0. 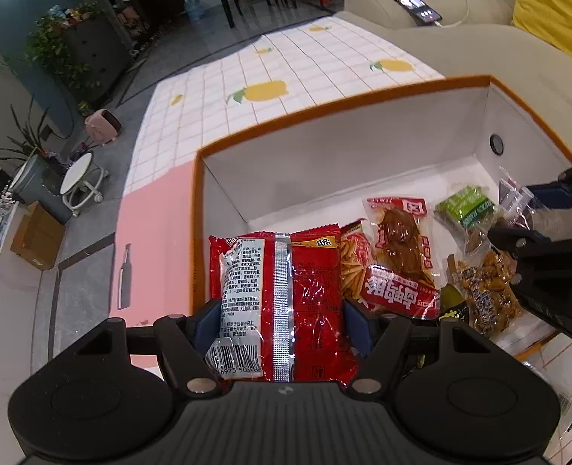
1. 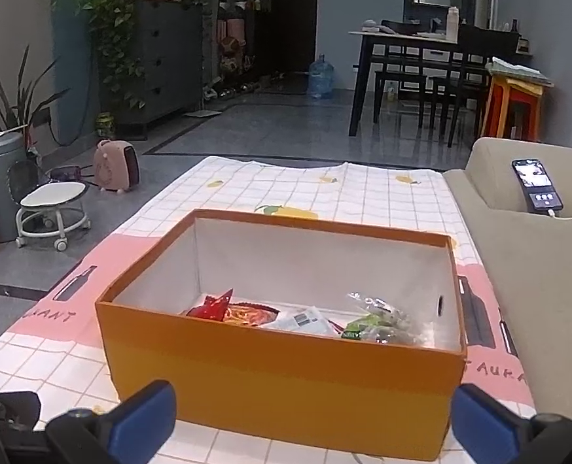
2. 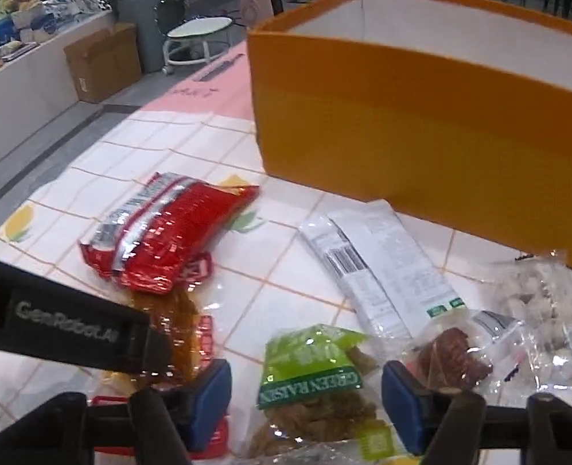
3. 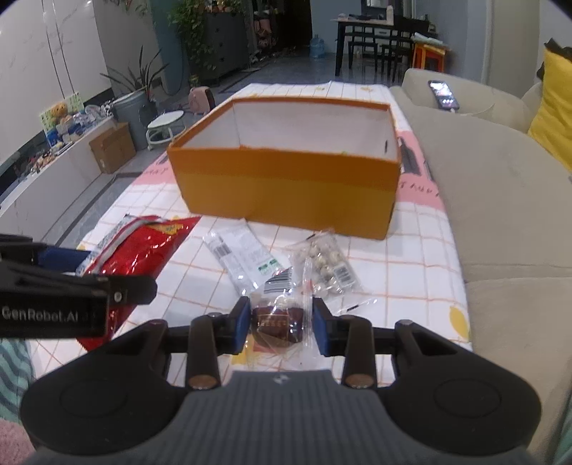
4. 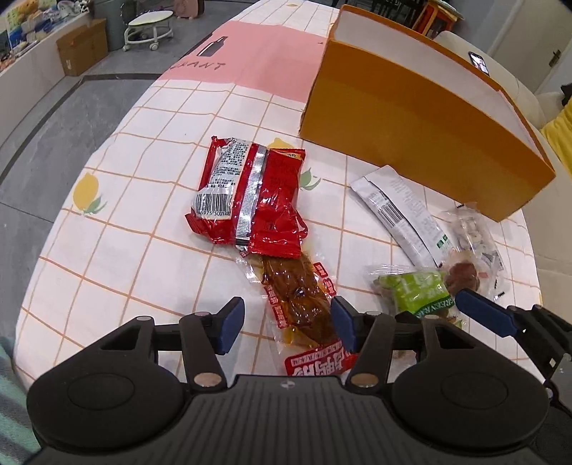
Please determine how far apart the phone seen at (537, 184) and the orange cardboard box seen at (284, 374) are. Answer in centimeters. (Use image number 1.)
84.0 cm
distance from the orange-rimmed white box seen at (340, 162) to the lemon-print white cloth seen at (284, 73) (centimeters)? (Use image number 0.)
34.1 cm
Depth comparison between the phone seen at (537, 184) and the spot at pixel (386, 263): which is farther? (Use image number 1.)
the phone seen at (537, 184)
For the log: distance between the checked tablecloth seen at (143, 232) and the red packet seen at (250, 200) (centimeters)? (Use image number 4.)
8.8 cm
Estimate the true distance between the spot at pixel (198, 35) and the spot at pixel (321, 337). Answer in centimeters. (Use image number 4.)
168.8 cm
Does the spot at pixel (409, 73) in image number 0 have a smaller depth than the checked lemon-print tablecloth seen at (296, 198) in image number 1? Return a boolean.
true
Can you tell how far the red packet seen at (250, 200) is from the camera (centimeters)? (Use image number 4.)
18.1 cm
